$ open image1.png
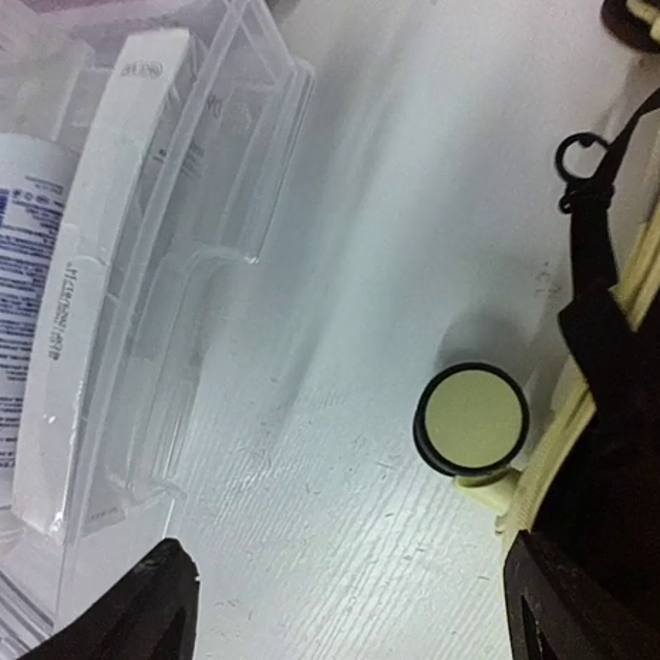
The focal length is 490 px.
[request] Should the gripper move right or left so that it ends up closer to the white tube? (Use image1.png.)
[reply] Left.
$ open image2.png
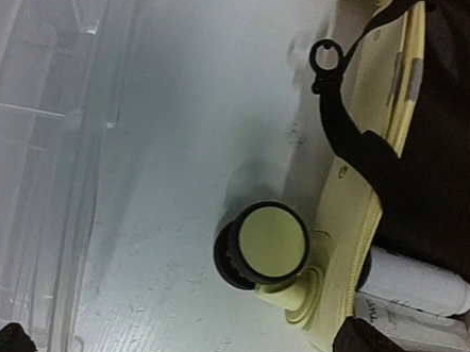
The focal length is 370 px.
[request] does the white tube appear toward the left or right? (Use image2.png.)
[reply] Right.
